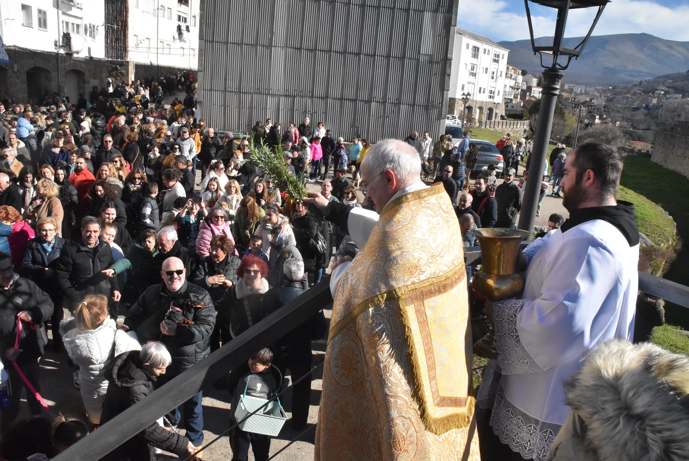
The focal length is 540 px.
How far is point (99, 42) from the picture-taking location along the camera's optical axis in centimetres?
3181

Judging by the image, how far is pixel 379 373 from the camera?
1.66m

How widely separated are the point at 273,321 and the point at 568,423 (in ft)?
2.88

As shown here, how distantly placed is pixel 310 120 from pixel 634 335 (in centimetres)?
1828

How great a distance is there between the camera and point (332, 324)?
1.78 metres

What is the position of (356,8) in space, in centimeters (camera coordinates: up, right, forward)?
(791, 43, 1933)

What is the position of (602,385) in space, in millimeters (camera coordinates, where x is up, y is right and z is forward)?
(-363, 607, 1271)

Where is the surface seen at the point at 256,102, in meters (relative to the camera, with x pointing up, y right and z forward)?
(4.65, -3.20, 19.75)

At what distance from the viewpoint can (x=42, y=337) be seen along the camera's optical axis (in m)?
4.86

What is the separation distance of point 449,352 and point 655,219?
20.2 m

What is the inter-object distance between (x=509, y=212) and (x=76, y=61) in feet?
90.9

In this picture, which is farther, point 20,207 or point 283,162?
point 20,207

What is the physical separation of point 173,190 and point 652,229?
14.8 meters

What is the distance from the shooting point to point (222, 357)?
1566mm

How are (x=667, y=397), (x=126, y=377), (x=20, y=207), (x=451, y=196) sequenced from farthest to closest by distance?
(x=451, y=196), (x=20, y=207), (x=126, y=377), (x=667, y=397)

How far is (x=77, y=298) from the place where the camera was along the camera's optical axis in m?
5.57

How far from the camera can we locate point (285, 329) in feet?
5.62

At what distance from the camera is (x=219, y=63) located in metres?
19.3

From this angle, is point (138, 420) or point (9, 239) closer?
point (138, 420)

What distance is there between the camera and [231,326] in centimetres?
498

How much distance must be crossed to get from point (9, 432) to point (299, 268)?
243cm

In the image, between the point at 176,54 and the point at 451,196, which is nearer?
the point at 451,196

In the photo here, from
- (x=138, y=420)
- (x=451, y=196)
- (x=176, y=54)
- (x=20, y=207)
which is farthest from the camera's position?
(x=176, y=54)
